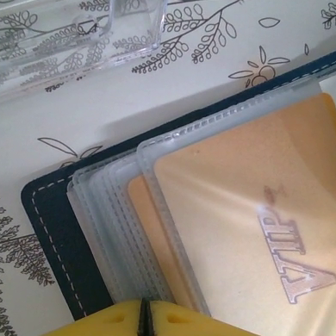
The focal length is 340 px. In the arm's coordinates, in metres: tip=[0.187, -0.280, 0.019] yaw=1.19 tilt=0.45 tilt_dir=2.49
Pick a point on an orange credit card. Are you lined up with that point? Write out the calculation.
Orange credit card: at (250, 184)
Spot straight below the gripper: (143, 306)
Offset right in the image ~ 0.029 m
Offset up in the image ~ 0.035 m
Image right, in the arm's axes = (cos(yaw), sin(yaw)) = (cos(1.19), sin(1.19)) = (0.372, 0.928)
Image up, in the arm's axes = (-sin(yaw), cos(yaw)) = (-0.928, 0.372)
Move = offset right * image right + offset up * image up = 0.029 * (0.372, 0.928) + 0.035 * (-0.928, 0.372) = (-0.022, 0.040) m
Goal = tip + move = (0.187, -0.280) + (-0.022, 0.040) = (0.165, -0.240) m
Distance to move = sqrt((-0.022)**2 + 0.040**2) = 0.046 m
Lined up (within 0.02 m)? 0.046 >= 0.02, so no
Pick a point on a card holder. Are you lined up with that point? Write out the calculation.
Card holder: at (52, 236)
Spot straight below the gripper: (143, 306)
Offset right in the image ~ -0.026 m
Offset up in the image ~ 0.022 m
Image right, in the arm's axes = (cos(yaw), sin(yaw)) = (cos(1.19), sin(1.19)) = (0.372, 0.928)
Image up, in the arm's axes = (-sin(yaw), cos(yaw)) = (-0.928, 0.372)
Move = offset right * image right + offset up * image up = -0.026 * (0.372, 0.928) + 0.022 * (-0.928, 0.372) = (-0.030, -0.016) m
Goal = tip + move = (0.187, -0.280) + (-0.030, -0.016) = (0.157, -0.296) m
Distance to move = sqrt((-0.030)**2 + (-0.016)**2) = 0.034 m
Lined up (within 0.02 m)? 0.034 >= 0.02, so no
